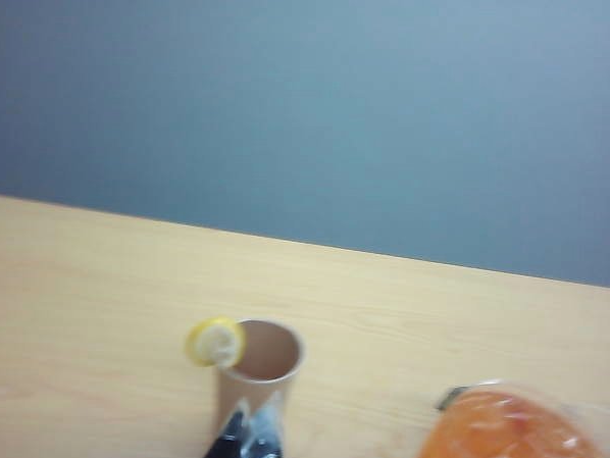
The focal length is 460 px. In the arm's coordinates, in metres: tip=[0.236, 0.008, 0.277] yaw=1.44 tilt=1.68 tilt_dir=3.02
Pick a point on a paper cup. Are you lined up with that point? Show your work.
Paper cup: at (258, 383)
Spot straight below the gripper: below the picture
Error right in the picture ≈ -0.001 m
Error up in the picture ≈ 0.203 m
Picture right, in the arm's axes = (cos(yaw), sin(yaw)) = (cos(1.44), sin(1.44)) = (0.130, 0.991)
Picture up, in the arm's axes = (-sin(yaw), cos(yaw)) = (-0.991, 0.130)
Move = error right · picture right + error up · picture up = -0.001 · (0.130, 0.991) + 0.203 · (-0.991, 0.130) = (-0.201, 0.025) m
New position = tip + move = (0.236, 0.008) + (-0.201, 0.025) = (0.035, 0.033) m
Length of the move = √((-0.201)² + 0.025²) = 0.203 m
Lined up (within 0.02 m)? 0.203 ≥ 0.02, so no
